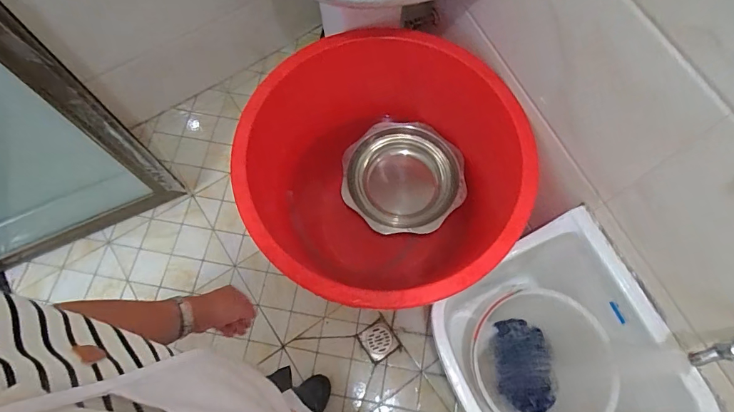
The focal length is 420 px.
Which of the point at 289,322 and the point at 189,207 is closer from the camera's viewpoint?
the point at 289,322

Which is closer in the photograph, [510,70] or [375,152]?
[510,70]

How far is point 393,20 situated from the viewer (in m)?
1.248

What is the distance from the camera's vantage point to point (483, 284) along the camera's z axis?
1067mm

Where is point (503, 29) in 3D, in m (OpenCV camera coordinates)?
(0.328, -0.425, 1.002)

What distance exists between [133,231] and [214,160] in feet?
1.151

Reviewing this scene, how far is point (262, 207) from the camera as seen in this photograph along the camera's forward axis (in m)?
1.133

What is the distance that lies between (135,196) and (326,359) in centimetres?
77.3

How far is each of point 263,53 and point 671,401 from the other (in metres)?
1.693

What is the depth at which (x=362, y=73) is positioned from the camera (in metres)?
1.142

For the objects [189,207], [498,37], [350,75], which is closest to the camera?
[498,37]

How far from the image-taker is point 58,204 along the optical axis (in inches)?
48.58

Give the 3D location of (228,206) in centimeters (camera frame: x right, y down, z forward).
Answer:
(-47.2, 0.1, 141.7)

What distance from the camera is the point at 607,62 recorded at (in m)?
0.796

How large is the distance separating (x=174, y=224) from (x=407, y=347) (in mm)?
856

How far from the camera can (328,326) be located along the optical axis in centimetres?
127.8

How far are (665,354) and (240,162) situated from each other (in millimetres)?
964

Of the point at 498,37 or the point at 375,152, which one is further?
the point at 375,152

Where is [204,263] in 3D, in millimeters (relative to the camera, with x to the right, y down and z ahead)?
(-534, 188, 1365)

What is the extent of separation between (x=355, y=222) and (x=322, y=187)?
0.487ft

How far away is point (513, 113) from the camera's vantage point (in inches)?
42.41

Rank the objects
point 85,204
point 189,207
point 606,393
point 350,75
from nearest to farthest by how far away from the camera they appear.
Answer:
point 606,393
point 350,75
point 85,204
point 189,207

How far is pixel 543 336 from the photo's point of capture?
3.311 ft
